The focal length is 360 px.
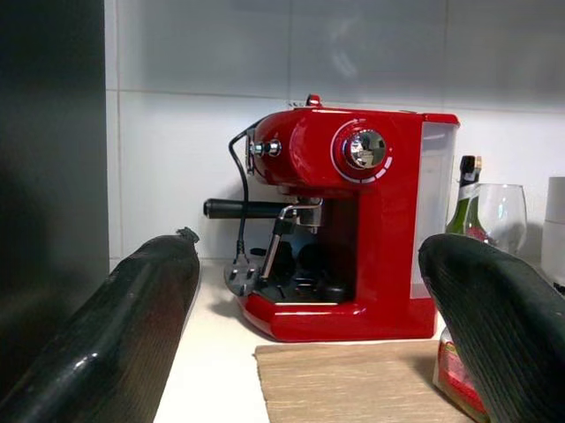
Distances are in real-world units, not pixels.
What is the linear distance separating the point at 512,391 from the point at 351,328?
37.5 centimetres

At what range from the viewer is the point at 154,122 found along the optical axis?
59.8cm

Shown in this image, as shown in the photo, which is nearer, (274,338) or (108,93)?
(274,338)

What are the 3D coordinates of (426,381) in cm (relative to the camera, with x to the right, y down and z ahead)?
(13.6, 16.0, 34.4)

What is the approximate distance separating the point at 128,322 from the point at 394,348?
1.336ft

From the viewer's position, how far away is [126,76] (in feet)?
1.922

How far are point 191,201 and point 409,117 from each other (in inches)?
14.87

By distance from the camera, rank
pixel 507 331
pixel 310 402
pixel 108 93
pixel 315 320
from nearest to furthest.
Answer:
1. pixel 507 331
2. pixel 310 402
3. pixel 315 320
4. pixel 108 93

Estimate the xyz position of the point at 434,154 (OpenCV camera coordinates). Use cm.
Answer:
(17.9, -7.1, 42.8)

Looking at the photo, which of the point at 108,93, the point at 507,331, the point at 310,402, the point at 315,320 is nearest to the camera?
the point at 507,331

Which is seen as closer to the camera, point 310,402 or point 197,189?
point 310,402

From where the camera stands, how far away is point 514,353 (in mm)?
63

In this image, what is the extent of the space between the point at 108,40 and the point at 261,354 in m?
0.540

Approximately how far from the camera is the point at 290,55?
621 millimetres

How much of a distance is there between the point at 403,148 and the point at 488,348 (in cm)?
37.2

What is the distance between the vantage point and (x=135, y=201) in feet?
1.986

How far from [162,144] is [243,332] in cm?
34.6

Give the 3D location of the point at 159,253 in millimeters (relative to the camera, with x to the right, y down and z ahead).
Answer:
(-28, 9, 80)

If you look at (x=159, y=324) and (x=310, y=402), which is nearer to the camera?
(x=159, y=324)

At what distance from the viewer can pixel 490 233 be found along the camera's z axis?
20.74 inches

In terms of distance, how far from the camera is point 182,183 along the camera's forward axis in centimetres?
61.3

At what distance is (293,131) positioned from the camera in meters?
0.399

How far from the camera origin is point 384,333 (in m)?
0.431
